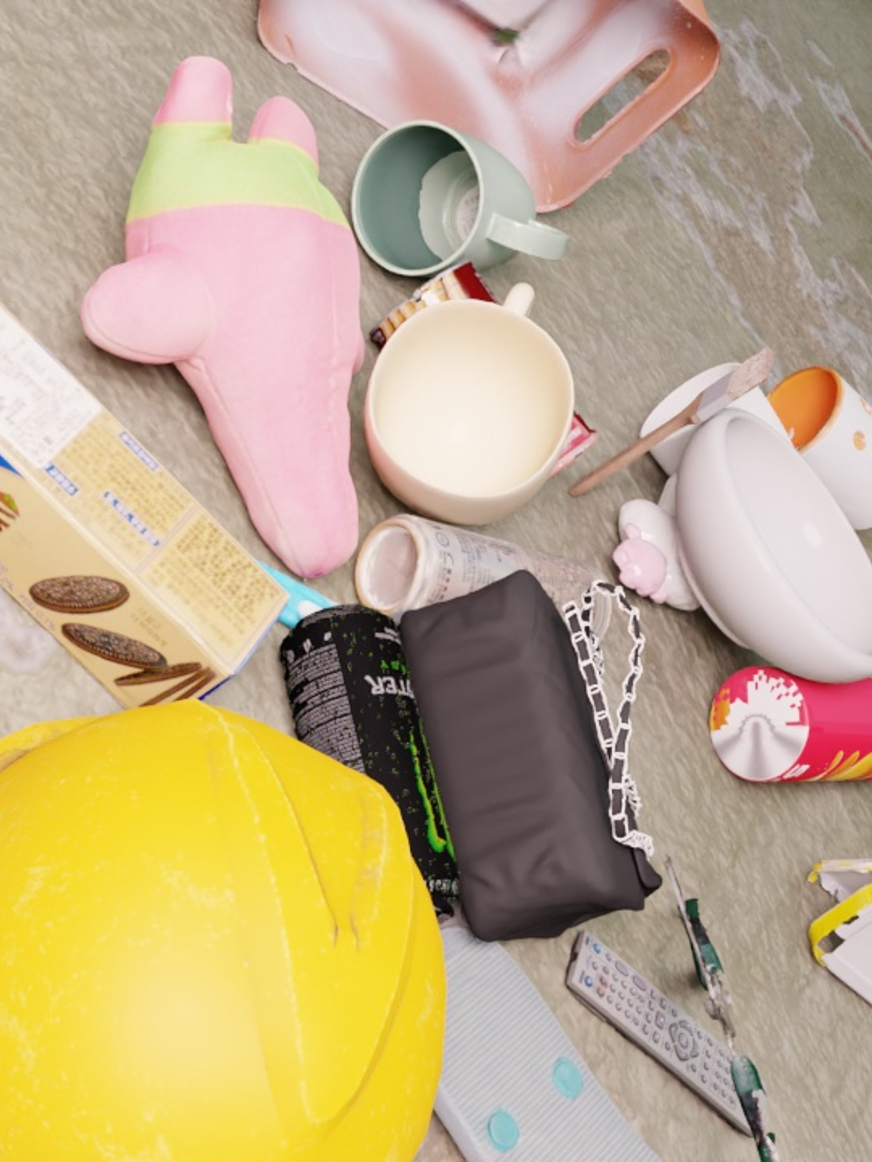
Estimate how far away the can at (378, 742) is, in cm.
62.3
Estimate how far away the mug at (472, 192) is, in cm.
85.9
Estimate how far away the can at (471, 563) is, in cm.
73.9
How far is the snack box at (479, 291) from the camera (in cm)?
80.7
